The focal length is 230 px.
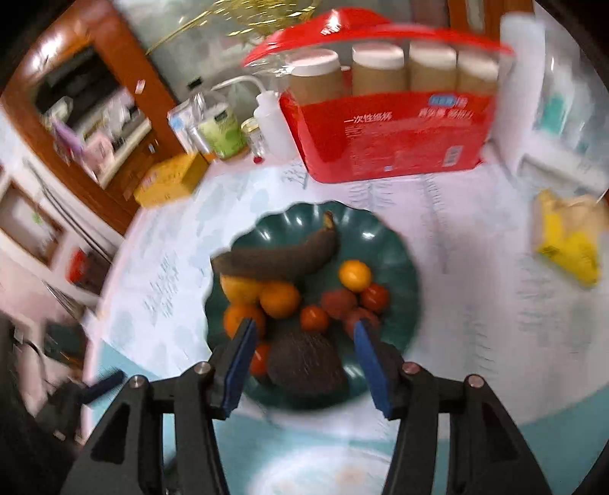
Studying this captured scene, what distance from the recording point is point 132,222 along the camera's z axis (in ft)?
3.286

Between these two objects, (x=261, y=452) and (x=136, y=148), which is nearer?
(x=261, y=452)

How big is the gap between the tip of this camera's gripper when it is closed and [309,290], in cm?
12.6

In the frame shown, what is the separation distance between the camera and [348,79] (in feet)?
0.607

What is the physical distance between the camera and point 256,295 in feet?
0.771

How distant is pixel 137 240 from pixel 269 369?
438mm

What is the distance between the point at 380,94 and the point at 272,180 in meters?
0.232

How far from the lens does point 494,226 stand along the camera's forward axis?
0.230 meters

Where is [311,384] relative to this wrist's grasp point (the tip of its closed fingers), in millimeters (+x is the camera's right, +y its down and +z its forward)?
(4, 62, 41)

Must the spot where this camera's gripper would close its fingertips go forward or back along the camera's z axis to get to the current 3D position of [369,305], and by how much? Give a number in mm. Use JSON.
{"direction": "forward", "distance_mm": 84}

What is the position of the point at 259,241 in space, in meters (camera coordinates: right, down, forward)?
(-0.059, -0.025, 0.292)

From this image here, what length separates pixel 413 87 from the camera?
0.173m

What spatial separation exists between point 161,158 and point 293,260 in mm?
1501

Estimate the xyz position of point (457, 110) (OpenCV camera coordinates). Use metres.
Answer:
(0.174, -0.174, 0.181)

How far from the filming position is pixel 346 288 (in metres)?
0.228

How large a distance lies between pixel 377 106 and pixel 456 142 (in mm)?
129

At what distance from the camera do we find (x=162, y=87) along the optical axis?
1.111ft

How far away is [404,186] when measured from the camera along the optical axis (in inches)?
11.63

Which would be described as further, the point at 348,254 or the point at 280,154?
the point at 280,154

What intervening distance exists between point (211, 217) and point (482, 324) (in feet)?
1.367

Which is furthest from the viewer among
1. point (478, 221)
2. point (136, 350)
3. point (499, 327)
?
point (136, 350)

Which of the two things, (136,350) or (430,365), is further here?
(136,350)

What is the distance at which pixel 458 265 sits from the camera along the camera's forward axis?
0.741ft

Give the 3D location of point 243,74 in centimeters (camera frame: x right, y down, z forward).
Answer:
(-12.9, -38.5, 35.2)

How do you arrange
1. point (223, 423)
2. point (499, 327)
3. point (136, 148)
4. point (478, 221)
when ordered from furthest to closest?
point (136, 148) → point (478, 221) → point (223, 423) → point (499, 327)

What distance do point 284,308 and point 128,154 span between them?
1.393 meters

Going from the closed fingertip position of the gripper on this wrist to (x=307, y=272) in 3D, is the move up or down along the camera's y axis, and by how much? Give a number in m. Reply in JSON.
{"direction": "up", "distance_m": 0.026}
